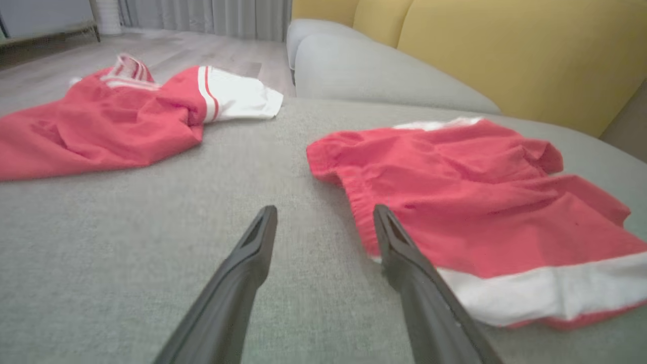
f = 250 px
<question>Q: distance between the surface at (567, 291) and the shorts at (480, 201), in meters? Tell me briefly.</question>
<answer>The estimated distance from the shorts at (480, 201) to the surface at (567, 291) is 0.089m.</answer>
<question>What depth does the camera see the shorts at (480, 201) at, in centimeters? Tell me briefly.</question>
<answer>From where the picture was taken, the shorts at (480, 201) is about 17.8cm away.</answer>
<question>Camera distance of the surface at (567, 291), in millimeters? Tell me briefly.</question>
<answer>Relative to the camera, the surface at (567, 291) sits at a depth of 169mm.</answer>
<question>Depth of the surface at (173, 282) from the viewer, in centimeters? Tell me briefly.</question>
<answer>The surface at (173, 282) lies at roughly 14.2cm from the camera.</answer>
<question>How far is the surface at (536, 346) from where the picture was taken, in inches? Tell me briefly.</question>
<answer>Seen from the camera, the surface at (536, 346) lies at a depth of 5.8in.</answer>
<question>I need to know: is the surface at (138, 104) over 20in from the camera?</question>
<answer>nope</answer>
